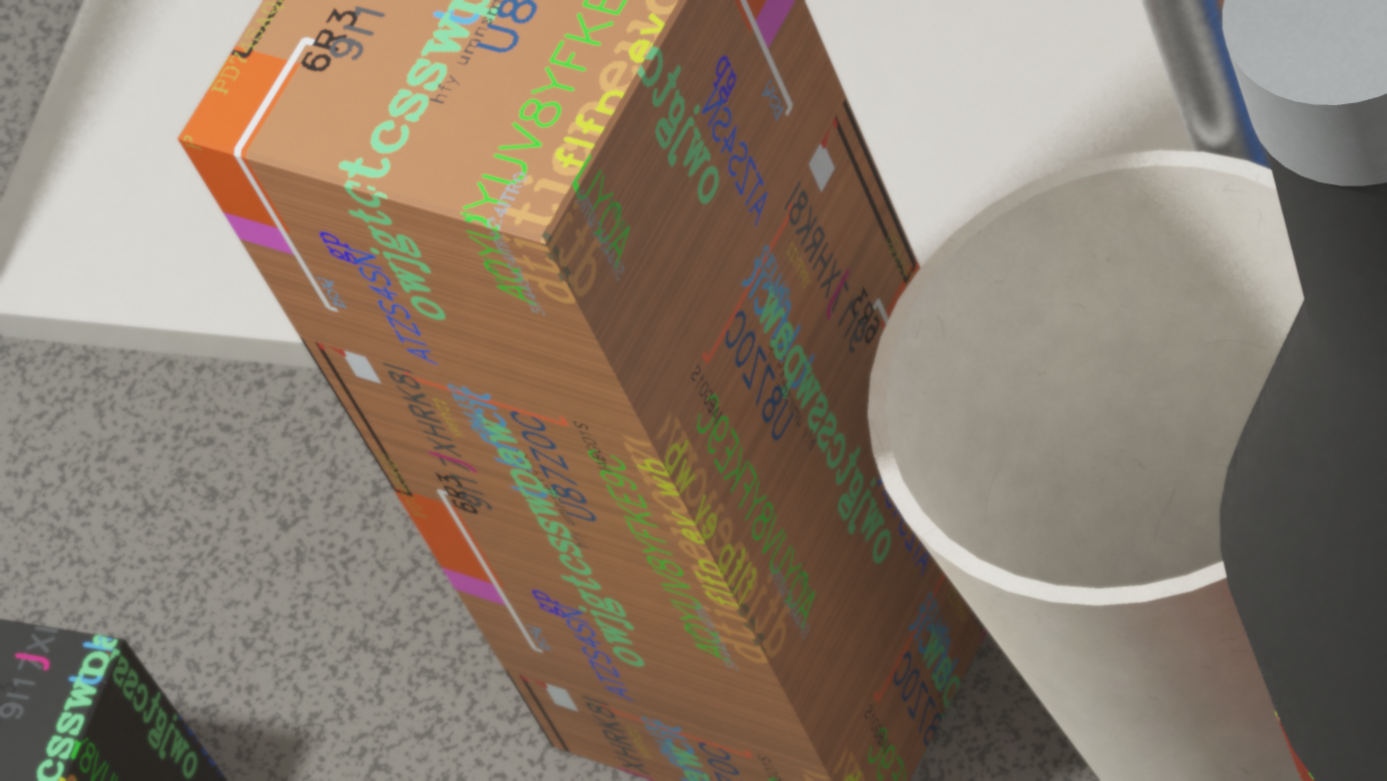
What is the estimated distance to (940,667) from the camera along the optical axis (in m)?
0.931

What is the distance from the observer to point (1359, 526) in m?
0.681

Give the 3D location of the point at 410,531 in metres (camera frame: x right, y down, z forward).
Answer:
(-0.055, 0.027, 0.995)

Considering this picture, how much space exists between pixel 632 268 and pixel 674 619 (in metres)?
0.099

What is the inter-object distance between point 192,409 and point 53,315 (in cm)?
3.7

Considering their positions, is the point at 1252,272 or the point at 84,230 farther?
the point at 84,230

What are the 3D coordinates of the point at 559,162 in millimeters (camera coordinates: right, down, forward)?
(-20, -34, 776)

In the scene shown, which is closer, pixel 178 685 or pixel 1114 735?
pixel 1114 735

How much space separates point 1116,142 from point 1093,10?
33mm

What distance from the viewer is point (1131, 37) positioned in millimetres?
1000

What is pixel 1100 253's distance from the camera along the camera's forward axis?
34.22 inches

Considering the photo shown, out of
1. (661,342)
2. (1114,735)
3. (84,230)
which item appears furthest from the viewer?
(84,230)

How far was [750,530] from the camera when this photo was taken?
852mm

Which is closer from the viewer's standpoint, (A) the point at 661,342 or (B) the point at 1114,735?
(A) the point at 661,342

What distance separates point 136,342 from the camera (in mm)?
1036

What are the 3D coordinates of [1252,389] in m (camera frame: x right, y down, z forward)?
(0.097, 0.000, 0.893)

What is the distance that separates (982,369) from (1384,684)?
0.188 m

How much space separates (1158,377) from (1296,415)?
0.210m

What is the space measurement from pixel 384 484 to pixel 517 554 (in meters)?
0.124

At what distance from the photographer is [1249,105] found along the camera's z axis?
0.628 metres

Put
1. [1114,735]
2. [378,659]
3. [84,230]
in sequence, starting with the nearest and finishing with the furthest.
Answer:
[1114,735] < [378,659] < [84,230]

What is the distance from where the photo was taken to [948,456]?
866 millimetres

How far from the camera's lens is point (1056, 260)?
86.8cm
